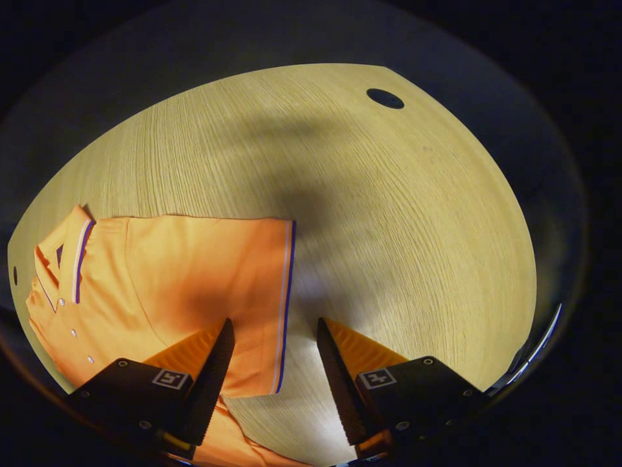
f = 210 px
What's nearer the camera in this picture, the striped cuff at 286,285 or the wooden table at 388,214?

the striped cuff

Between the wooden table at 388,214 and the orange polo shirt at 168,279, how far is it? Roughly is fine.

~18 centimetres

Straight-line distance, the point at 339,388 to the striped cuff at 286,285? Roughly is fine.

~8 centimetres

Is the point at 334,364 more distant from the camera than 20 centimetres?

no

